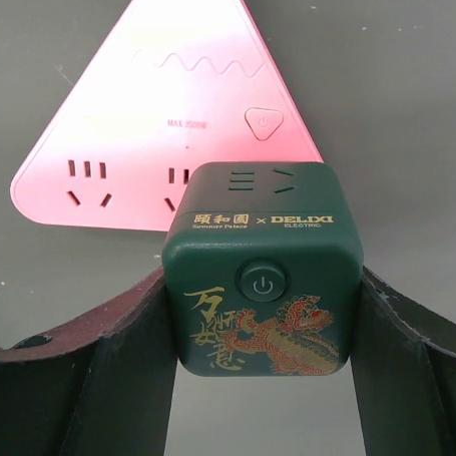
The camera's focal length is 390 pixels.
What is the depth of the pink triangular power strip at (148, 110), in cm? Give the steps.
True size ≈ 11.9 cm
Endpoints: (15, 176), (268, 52)
Apparent size = √((268 - 15)² + (176 - 52)²) = 282 px
Distance from the camera = focal length × true size / apparent size = 390 × 11.9 / 282 = 16.5 cm
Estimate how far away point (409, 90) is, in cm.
20.9
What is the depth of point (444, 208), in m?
0.232
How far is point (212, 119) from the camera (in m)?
0.168
